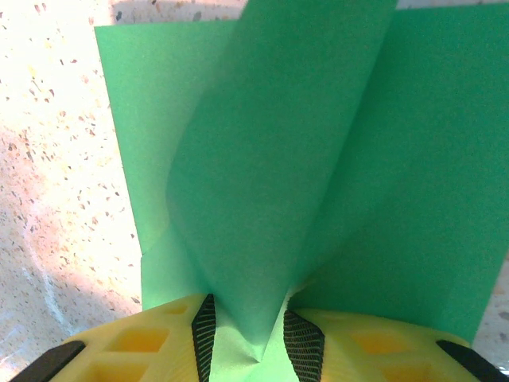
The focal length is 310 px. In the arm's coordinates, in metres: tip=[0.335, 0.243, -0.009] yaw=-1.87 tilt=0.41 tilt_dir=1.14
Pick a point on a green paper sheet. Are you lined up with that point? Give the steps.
Green paper sheet: pixel (407, 226)
Spot straight below the gripper: (260, 309)
Offset right in the image ≈ 0.034 m
Offset up in the image ≈ 0.037 m
Image right, in the arm's axes = (cos(yaw), sin(yaw)) = (cos(-1.87), sin(-1.87)) = (-0.295, -0.956)
Image up, in the arm's axes = (-sin(yaw), cos(yaw)) = (0.956, -0.295)
Move = offset right × image right + offset up × image up = 0.034 × (-0.295, -0.956) + 0.037 × (0.956, -0.295) = (0.025, -0.043) m
Target = tip + move = (0.335, 0.243) + (0.025, -0.043) = (0.360, 0.200) m
Distance to move = √(0.025² + (-0.043)²) = 0.050 m
Lined up (within 0.02 m)? 0.050 ≥ 0.02, so no
